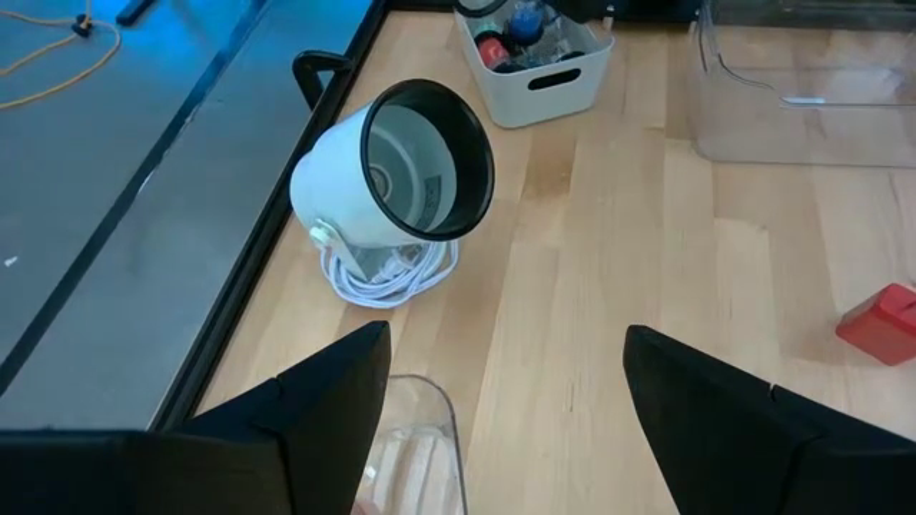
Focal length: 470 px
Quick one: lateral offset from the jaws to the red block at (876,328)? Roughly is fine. Looks like 30 centimetres to the right.
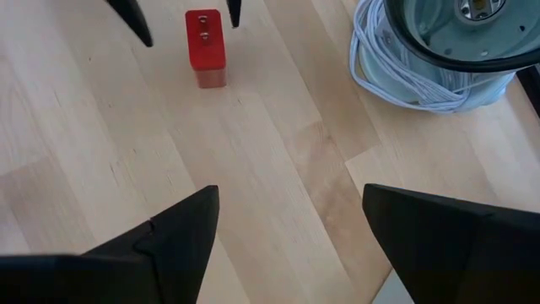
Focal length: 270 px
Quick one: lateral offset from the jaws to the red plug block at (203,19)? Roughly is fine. Looks like 6 centimetres to the left.
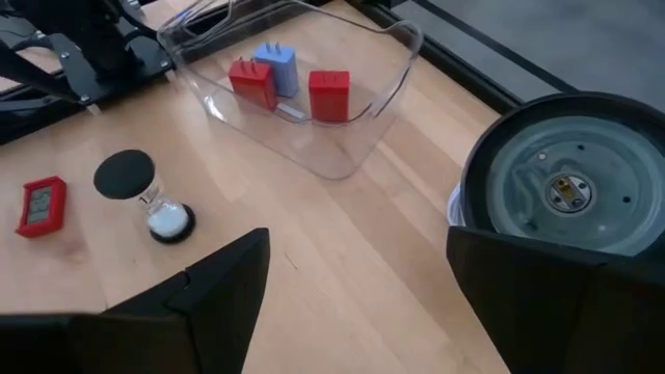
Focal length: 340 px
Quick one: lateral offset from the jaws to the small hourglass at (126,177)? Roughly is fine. Looks like 18 centimetres to the left.
